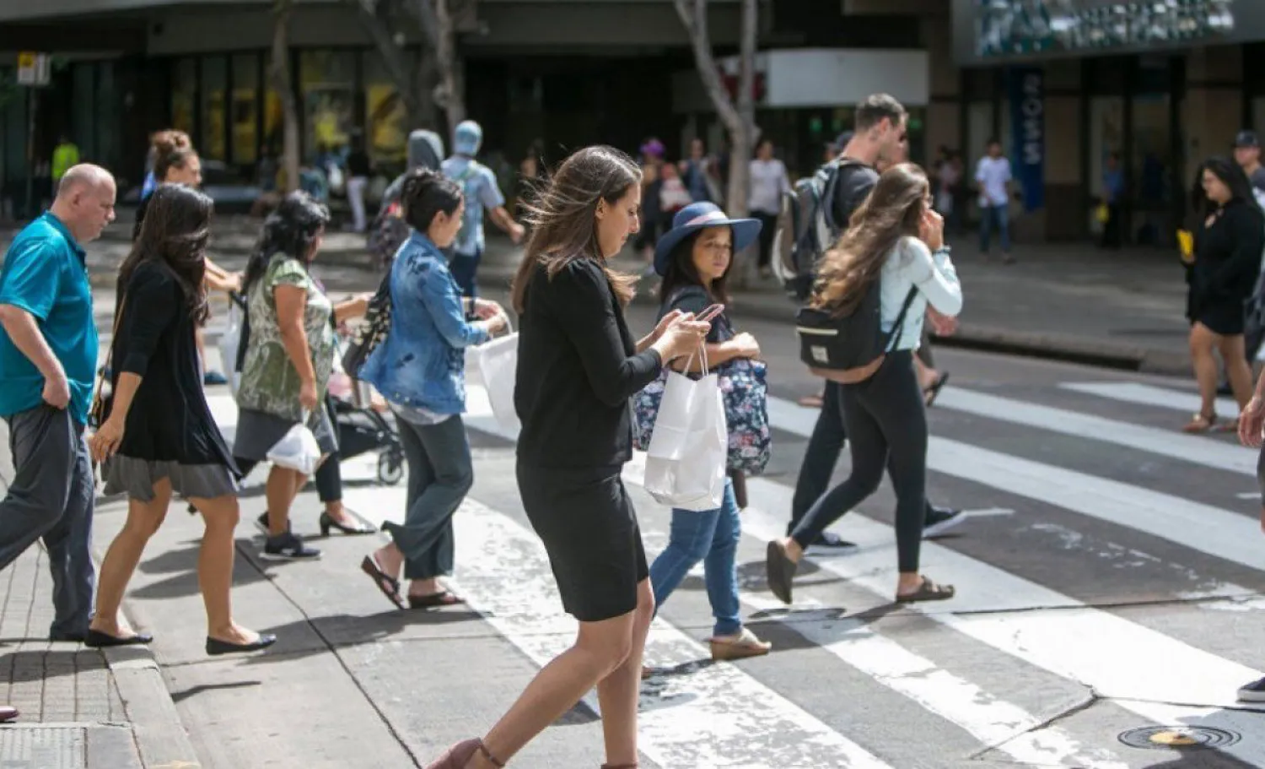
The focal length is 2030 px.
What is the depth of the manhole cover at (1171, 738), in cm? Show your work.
Edge pixels: (1117, 737), (1241, 737)
Physical span ≈ 39.1 cm
Span in pixels = 1241 - 1117 = 124 px
Distance from the camera = focal length × physical span / span in pixels = 2030 × 39.1 / 124 = 640.1 cm
